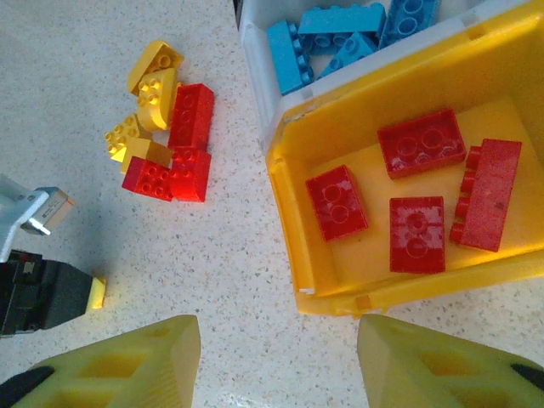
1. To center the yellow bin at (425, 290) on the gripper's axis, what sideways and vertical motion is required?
Right by 70 mm, then down by 31 mm.
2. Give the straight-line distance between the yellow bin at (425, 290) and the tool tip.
94 mm.
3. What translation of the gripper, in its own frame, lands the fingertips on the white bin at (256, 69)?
Left by 16 mm, then up by 54 mm, then forward by 219 mm.
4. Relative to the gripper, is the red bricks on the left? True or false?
False.
